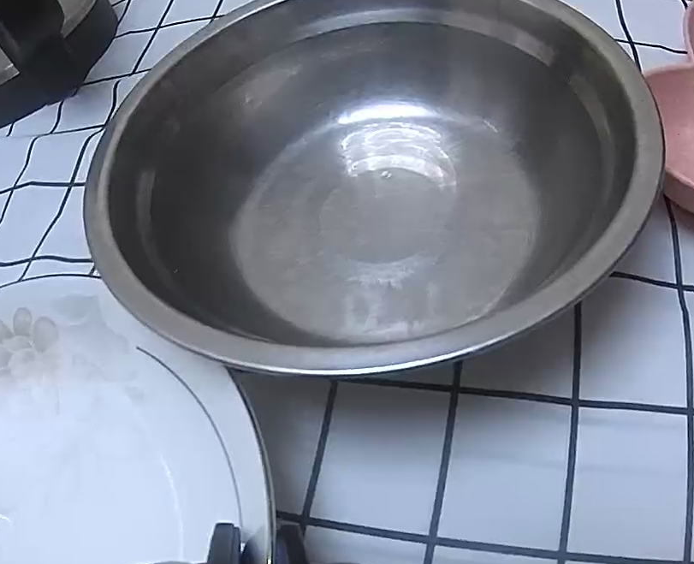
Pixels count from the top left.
Input: What's the as-the-crow-flies distance from point (660, 374) to point (389, 482)?
(a) 0.09 m
(b) 0.06 m
(c) 0.04 m
Output: a
Input: Range to point (44, 411)?
(a) 0.05 m
(b) 0.19 m
(c) 0.36 m
(d) 0.10 m
Output: b
Input: Estimate how far from the lens point (103, 433) is.
(a) 0.18 m
(b) 0.36 m
Output: a
Input: What's the distance from my viewpoint to point (389, 482)?
(a) 0.08 m
(b) 0.18 m
(c) 0.04 m
Output: b
